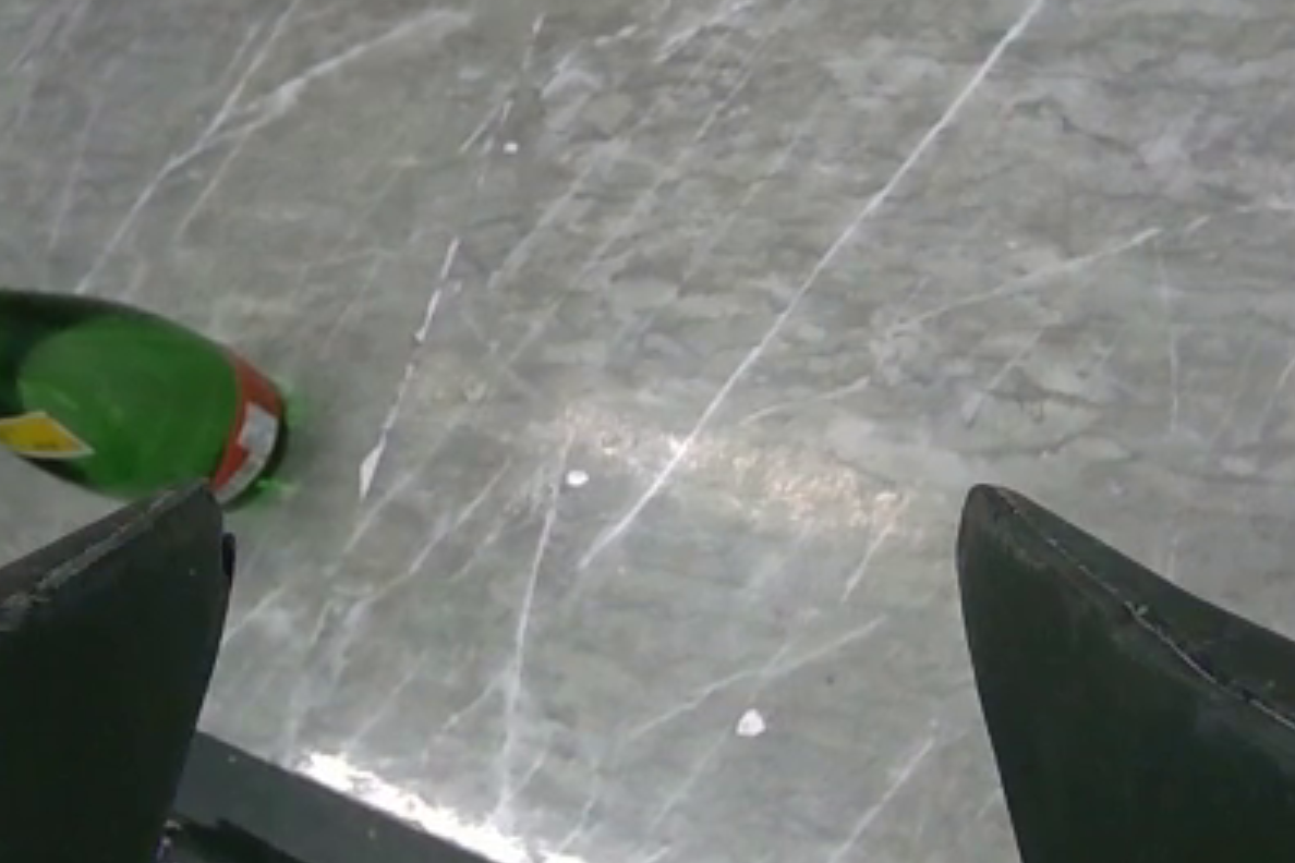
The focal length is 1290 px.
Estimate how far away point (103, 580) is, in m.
0.116
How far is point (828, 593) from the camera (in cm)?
42.2
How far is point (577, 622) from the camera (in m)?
0.449
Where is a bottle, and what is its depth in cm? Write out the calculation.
Pixel: (109, 397)
Endpoints: (12, 449), (62, 297)
Size in the image = sqrt((62 - 12)^2 + (449 - 297)^2) = 160 px
Physical size: about 5.2 cm
Distance from the camera = focal length * physical size / size in the image = 1290 * 5.2 / 160 = 41.9 cm
